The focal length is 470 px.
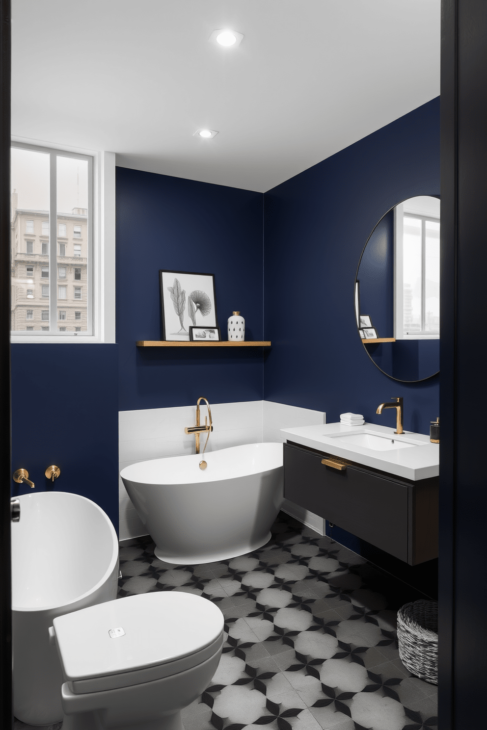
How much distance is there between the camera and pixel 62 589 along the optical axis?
2.34m

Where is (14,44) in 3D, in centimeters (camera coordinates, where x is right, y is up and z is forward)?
(-97, 136, 199)

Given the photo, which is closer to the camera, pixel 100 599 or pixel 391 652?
pixel 100 599

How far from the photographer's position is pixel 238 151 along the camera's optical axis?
10.3 ft

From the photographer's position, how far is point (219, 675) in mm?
1944

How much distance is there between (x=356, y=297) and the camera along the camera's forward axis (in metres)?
3.02

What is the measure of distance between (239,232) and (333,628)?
2.94m

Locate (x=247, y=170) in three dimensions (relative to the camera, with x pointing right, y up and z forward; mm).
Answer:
(27, 1445, 3479)

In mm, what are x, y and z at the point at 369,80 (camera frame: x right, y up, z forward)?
(615, 1383, 2279)

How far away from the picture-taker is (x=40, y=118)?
8.78 feet

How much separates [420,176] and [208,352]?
199 cm

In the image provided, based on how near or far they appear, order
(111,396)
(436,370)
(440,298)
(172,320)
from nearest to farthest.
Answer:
1. (440,298)
2. (436,370)
3. (111,396)
4. (172,320)

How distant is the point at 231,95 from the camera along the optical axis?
242 cm

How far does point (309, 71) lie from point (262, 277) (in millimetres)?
1957

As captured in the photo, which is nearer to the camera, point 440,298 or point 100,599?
point 440,298

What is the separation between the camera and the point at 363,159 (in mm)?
2951

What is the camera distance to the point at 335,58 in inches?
82.9

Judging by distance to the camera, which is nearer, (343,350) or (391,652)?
(391,652)

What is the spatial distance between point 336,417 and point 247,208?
1.91 metres

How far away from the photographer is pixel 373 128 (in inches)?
111

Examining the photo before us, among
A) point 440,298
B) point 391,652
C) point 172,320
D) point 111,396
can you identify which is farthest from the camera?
point 172,320

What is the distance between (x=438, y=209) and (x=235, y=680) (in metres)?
2.41

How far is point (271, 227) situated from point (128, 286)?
1.32 m
